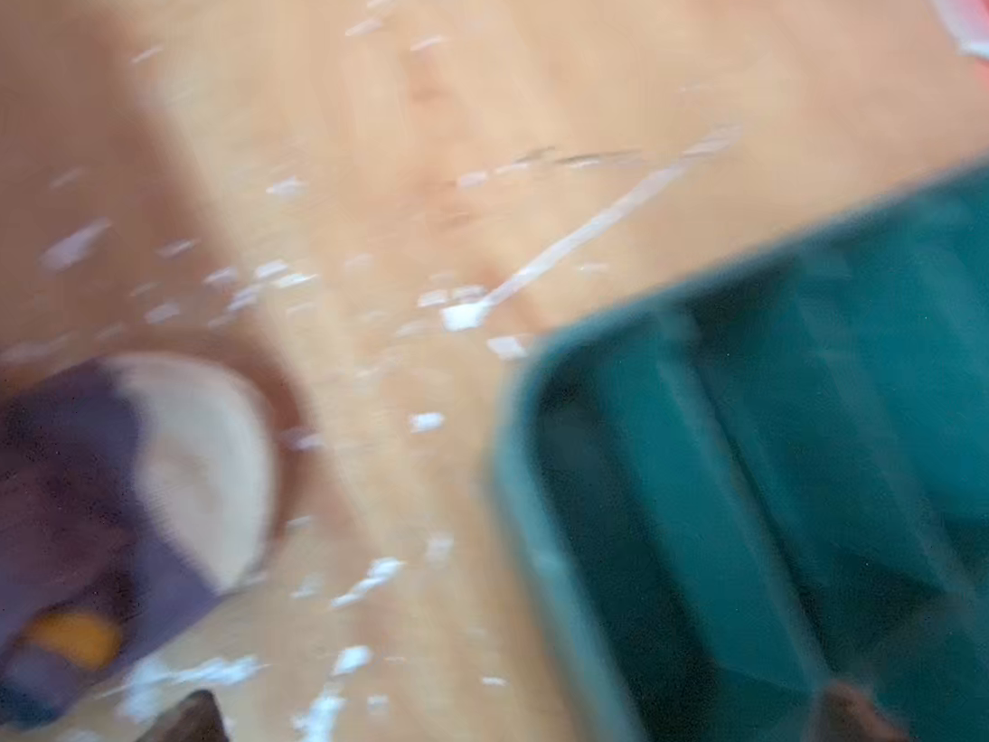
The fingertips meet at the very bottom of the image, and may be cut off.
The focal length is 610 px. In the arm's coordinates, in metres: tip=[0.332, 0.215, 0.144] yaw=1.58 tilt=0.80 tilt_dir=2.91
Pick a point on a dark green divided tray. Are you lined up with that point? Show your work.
Dark green divided tray: pixel (941, 459)
Where the gripper would land if lowered vertically: (425, 640)
Offset right in the picture ≈ 0.198 m
Offset up in the picture ≈ 0.061 m
Picture right, in the arm's axes = (cos(yaw), sin(yaw)) = (cos(1.58), sin(1.58)) = (-0.009, 1.000)
Picture up, in the arm's axes = (-sin(yaw), cos(yaw)) = (-1.000, -0.009)
Move = offset right × picture right + offset up × picture up = 0.198 × (-0.009, 1.000) + 0.061 × (-1.000, -0.009) = (-0.063, 0.197) m
Target = tip + move = (0.332, 0.215) + (-0.063, 0.197) = (0.269, 0.412) m
Length of the move = √((-0.063)² + 0.197²) = 0.207 m
Lined up (within 0.02 m)? 0.207 ≥ 0.02, so no
